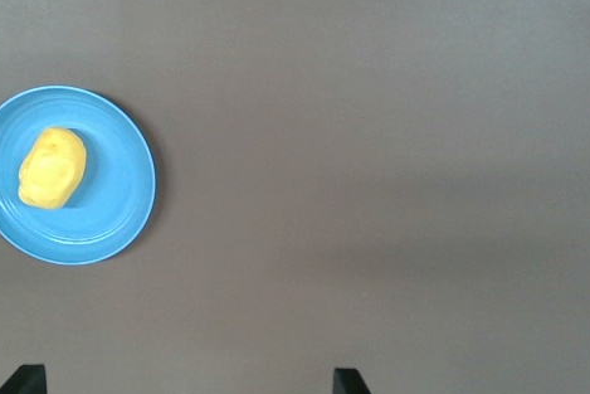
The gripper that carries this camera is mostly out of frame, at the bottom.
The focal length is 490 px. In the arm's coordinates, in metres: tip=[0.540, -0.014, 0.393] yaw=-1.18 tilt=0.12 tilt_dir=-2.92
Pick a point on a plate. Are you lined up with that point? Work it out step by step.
Plate: at (107, 210)
Going straight down, the gripper lands at: (220, 174)
Gap right in the picture ≈ -0.128 m
Gap up in the picture ≈ -0.040 m
Picture right, in the arm's axes = (cos(yaw), sin(yaw)) = (cos(-1.18), sin(-1.18)) = (0.381, -0.925)
Picture up, in the arm's axes = (-sin(yaw), cos(yaw)) = (0.925, 0.381)
Move = gap right * picture right + gap up * picture up = -0.128 * (0.381, -0.925) + (-0.040) * (0.925, 0.381) = (-0.086, 0.103) m
New position = tip + move = (0.540, -0.014) + (-0.086, 0.103) = (0.454, 0.089) m
Distance to move = sqrt((-0.086)^2 + 0.103^2) = 0.134 m
Lined up (within 0.02 m)? 0.134 >= 0.02, so no
